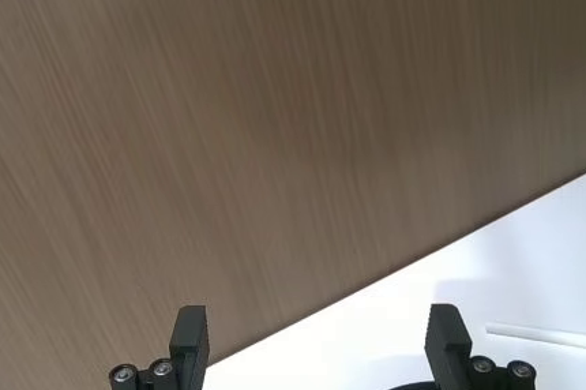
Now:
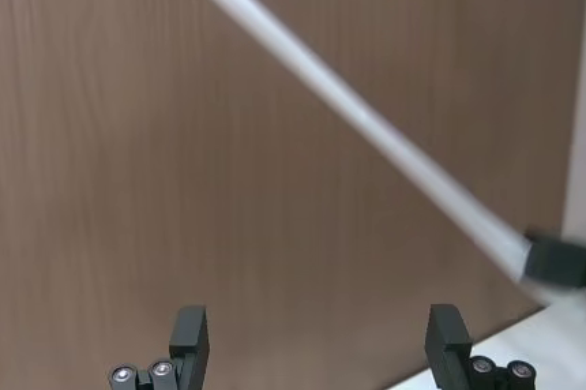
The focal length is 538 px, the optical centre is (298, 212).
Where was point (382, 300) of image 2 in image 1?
[529, 85]
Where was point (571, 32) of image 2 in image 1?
out of view
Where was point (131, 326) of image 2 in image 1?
[230, 136]
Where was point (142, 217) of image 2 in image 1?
[213, 9]
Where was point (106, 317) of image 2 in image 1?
[201, 127]
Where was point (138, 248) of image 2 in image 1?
[217, 47]
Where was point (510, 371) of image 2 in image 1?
on the gripper
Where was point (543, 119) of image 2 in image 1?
out of view
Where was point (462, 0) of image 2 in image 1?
out of view
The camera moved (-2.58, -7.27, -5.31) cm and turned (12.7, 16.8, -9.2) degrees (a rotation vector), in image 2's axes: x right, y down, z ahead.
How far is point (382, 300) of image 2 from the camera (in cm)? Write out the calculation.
In image 1: (529, 85)
Lens distortion: small
Corrected for the turn = (529, 85) rotated by (-12.7, -16.8, 9.2) degrees = (362, 234)
Shift in y = 234 - 300 = -66 px
Pixels from centre = 234 - 212 = 22 px
Depth = (focal length × move down - pixels from centre × move ahead) / shift = (538 × (-7.27) - 22 × (-5.31)) / (-66) = (-3911.26 - (-116.82)) / (-66) = -3794.44 / (-66) = 57.5 cm
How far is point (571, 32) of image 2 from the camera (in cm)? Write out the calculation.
In image 1: out of view, so can't triangulate
Depth by eye ≈ 69.4 cm
